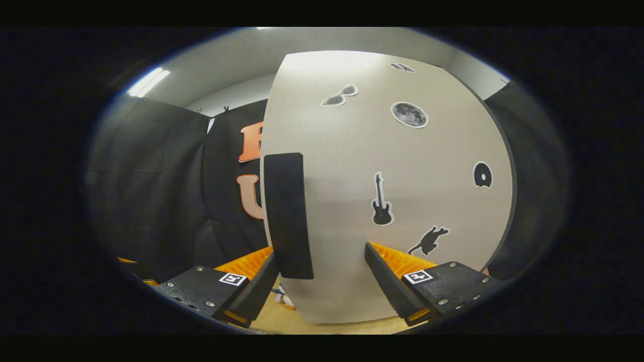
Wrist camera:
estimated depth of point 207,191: 34.8 in
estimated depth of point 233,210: 35.5 in
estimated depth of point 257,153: 32.7 in
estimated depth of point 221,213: 35.5 in
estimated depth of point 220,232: 33.4 in
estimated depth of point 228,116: 36.9 in
